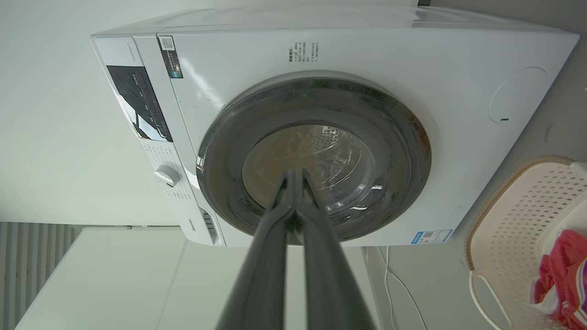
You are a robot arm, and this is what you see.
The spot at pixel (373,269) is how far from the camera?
around 134.6cm
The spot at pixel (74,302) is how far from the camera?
around 130.3cm
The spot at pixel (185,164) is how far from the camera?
around 51.2cm
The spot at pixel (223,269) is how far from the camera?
around 141.5cm
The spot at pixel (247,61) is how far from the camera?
around 36.6cm
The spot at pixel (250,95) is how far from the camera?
around 35.0cm
